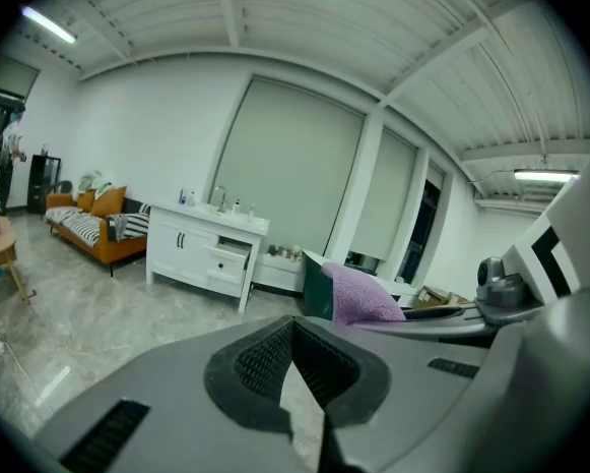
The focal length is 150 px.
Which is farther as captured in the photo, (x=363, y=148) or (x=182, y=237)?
(x=363, y=148)

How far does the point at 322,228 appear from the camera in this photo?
1890mm

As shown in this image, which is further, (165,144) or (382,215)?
(382,215)

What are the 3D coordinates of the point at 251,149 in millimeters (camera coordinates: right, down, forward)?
(-493, -1003, 1583)

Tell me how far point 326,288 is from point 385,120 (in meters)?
2.288

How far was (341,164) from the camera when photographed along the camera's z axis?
1.777 meters

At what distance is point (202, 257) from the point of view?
110.1 centimetres

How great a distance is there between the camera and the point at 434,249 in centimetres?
209.7

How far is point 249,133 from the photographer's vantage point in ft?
5.065

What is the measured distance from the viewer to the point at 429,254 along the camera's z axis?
2.166m

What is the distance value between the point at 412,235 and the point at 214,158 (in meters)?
3.083

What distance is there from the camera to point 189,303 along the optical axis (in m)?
1.080

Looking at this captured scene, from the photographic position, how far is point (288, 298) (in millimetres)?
1721

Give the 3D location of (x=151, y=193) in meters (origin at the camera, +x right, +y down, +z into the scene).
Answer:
(-1.604, -0.495, 1.311)

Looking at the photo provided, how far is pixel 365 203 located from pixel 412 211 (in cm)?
75.5

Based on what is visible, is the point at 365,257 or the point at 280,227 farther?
the point at 365,257

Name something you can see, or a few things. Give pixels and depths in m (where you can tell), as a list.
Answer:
- white sink cabinet [207, 249]: 0.901 m
- orange sofa [90, 221]

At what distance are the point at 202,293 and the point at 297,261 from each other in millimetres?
1050
